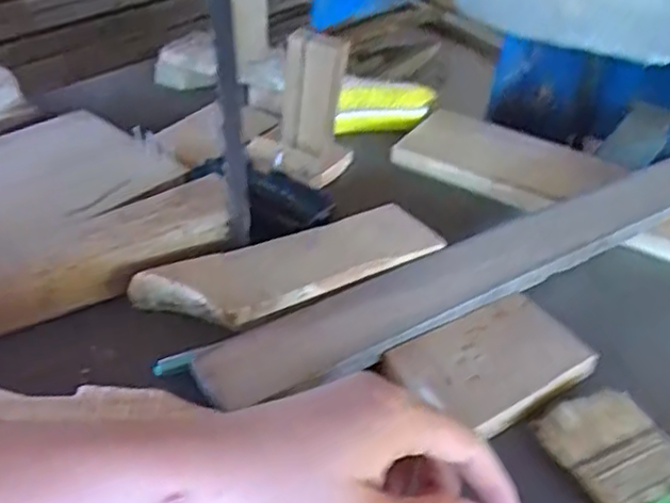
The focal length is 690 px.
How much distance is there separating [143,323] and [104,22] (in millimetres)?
1176

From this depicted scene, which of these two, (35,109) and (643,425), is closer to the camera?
(643,425)

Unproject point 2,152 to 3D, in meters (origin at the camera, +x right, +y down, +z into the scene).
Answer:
(-0.255, -0.076, 0.529)

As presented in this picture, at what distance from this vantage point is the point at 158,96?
674 mm

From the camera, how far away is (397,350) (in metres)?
0.406

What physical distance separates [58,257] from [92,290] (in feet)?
0.093

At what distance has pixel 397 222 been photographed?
0.480 m

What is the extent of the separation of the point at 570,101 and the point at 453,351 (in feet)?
1.710

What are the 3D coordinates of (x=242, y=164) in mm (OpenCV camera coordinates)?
(-60, -56, 443)

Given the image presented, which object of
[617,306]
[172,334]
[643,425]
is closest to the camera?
[643,425]

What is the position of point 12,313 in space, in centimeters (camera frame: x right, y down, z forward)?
(-18.6, 3.6, 39.6)

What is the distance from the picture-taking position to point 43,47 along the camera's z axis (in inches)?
56.15

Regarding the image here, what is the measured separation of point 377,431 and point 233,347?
0.139 metres

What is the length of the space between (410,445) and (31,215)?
31.9 centimetres

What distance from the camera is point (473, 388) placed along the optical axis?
15.27 inches

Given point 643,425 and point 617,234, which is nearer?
point 643,425

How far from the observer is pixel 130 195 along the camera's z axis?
1.618ft

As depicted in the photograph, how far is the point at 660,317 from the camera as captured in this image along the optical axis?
46.2cm

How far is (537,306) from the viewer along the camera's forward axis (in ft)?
1.477

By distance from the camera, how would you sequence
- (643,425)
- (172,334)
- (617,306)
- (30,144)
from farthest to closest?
(30,144), (617,306), (172,334), (643,425)

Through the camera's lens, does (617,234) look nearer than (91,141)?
Yes

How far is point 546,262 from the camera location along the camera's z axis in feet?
1.538

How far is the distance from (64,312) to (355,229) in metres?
0.195
